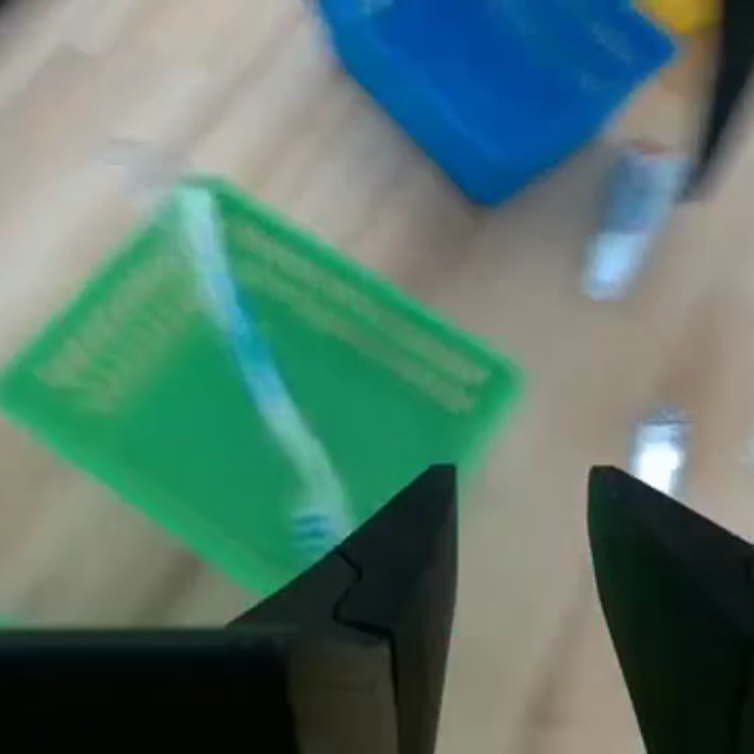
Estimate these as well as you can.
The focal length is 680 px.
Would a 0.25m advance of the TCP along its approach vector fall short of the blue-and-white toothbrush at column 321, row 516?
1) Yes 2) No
2) No

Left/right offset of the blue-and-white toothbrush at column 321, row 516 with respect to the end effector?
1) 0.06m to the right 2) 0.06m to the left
2) 0.06m to the left

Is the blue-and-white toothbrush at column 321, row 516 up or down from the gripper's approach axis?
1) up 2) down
2) down

